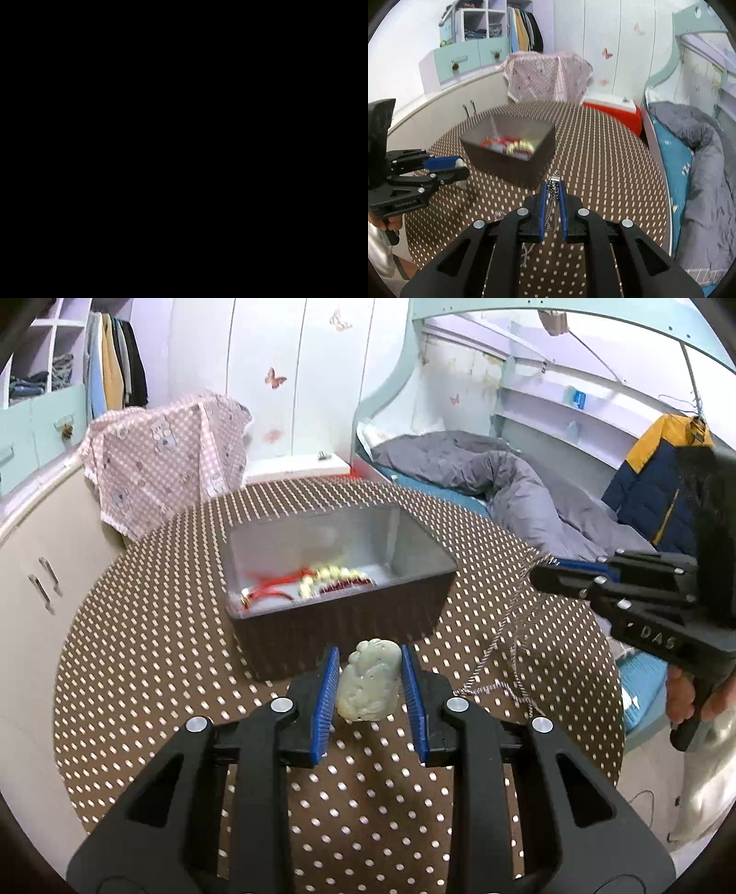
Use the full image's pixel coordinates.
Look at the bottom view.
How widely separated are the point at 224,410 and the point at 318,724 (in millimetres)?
1296

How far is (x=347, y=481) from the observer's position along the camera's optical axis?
0.42 metres

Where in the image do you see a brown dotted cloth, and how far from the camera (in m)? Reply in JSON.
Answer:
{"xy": [161, 665], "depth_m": 0.161}

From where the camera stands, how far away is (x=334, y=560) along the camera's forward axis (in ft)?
0.81

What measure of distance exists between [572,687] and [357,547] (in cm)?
22.4

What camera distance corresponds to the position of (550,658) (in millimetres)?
201

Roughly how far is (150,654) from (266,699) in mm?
104

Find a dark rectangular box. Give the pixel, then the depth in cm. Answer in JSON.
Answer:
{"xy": [350, 619], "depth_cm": 16.1}

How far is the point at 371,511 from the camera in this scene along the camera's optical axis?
23.0 centimetres

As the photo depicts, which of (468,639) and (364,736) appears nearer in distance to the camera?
(364,736)

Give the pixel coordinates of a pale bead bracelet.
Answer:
(329, 576)

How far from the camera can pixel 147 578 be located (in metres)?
0.23

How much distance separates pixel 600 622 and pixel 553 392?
6.150ft

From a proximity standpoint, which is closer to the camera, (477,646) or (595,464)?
(477,646)

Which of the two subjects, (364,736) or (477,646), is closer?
(364,736)

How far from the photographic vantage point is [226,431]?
984mm

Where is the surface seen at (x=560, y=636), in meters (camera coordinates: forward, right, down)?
(0.222, 0.180, 0.051)

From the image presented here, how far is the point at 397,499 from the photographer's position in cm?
39.4

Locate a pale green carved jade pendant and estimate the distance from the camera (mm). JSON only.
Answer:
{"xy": [369, 688], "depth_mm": 112}

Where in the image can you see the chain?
(497, 646)

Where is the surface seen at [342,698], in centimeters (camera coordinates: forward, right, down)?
(11.3, -1.1, 4.9)

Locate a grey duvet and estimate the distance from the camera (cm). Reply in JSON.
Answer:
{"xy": [506, 482], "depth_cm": 97.7}

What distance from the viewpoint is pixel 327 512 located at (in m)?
0.21
